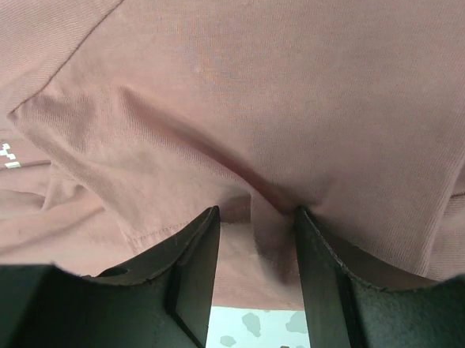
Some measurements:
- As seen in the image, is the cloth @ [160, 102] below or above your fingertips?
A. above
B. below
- A
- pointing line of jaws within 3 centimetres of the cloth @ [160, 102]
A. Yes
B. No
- B
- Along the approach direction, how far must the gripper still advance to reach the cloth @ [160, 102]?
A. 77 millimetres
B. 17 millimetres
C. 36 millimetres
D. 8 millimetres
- C
